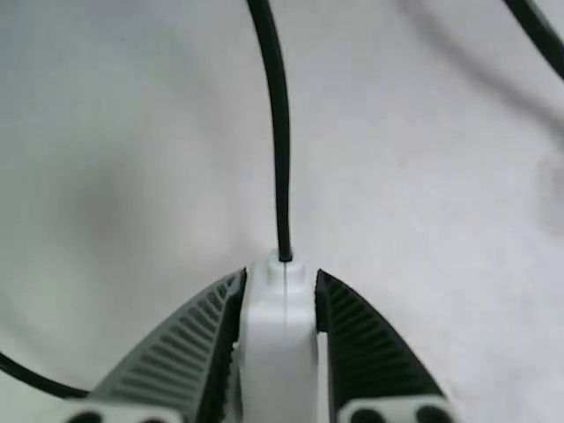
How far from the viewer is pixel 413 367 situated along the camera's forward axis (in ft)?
0.289

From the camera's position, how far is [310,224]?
14.2cm

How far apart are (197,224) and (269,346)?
61 millimetres

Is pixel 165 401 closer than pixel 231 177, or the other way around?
pixel 165 401

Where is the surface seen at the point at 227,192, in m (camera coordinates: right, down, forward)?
(-0.017, -0.006, 0.147)

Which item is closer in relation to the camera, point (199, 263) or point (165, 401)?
point (165, 401)

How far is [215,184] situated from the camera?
5.81 inches

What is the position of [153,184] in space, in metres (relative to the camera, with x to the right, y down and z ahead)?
(-0.046, -0.009, 0.153)

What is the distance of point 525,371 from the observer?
133 mm

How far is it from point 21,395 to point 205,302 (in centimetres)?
13.8

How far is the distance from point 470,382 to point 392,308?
36mm

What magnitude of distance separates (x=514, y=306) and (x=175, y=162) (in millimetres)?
127

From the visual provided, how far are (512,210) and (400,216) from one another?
3.4cm

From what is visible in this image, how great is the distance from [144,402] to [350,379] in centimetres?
4.3

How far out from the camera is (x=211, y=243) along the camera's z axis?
0.153 metres

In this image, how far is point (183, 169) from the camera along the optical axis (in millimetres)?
149

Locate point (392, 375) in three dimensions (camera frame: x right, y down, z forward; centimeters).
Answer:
(2.5, 3.6, 8.6)

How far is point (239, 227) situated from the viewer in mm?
149

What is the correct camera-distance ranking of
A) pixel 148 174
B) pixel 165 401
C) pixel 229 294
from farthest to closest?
pixel 148 174
pixel 229 294
pixel 165 401

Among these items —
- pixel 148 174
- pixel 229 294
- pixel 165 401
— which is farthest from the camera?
pixel 148 174

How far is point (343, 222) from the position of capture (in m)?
0.139

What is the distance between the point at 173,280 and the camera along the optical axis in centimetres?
15.9

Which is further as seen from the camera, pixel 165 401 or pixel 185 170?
pixel 185 170
